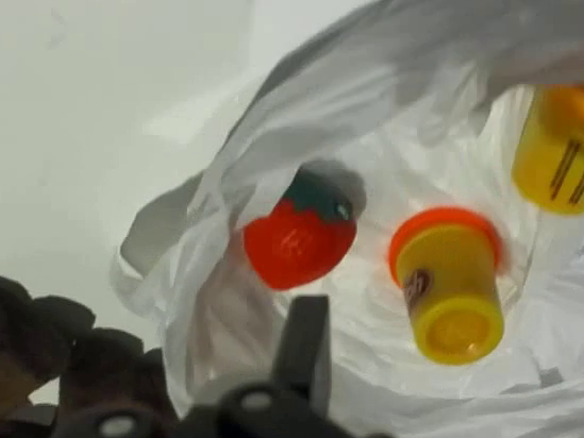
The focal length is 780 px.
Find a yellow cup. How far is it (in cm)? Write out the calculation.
Location: (446, 241)
Opposite edges: (443, 207), (448, 363)
Apparent span = sqrt((448 - 443)**2 + (363 - 207)**2) = 156 px
Actual span ~ 6.9 cm
Depth = focal length * actual span / apparent span = 780 * 6.9 / 156 = 34.5 cm
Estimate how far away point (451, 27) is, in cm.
25.2
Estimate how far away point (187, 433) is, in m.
0.115
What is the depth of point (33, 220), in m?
0.336
